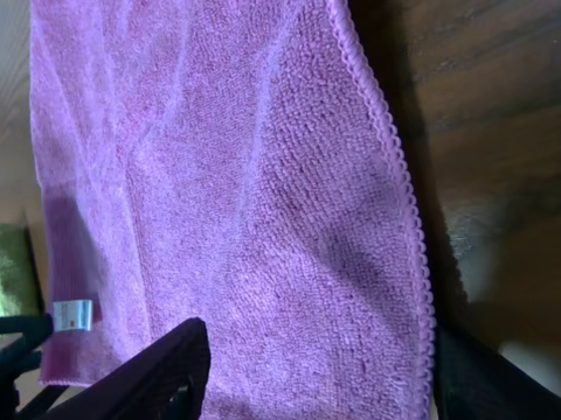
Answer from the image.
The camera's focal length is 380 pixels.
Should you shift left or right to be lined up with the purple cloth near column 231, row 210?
left
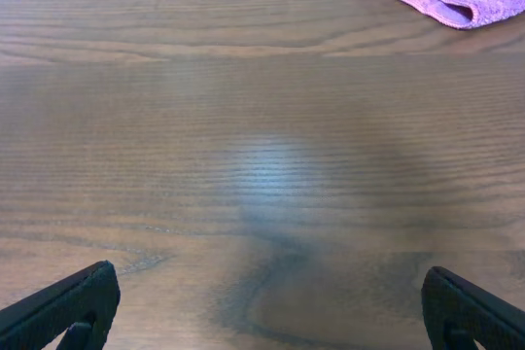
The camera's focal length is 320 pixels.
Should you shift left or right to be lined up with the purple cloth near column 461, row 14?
right
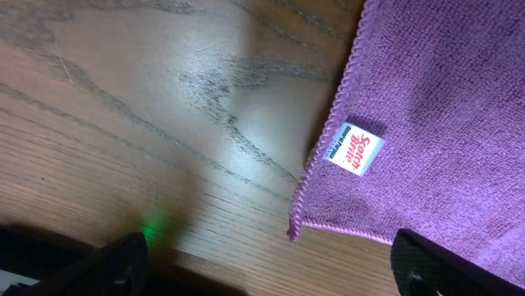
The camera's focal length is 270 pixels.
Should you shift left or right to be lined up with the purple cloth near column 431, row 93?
right
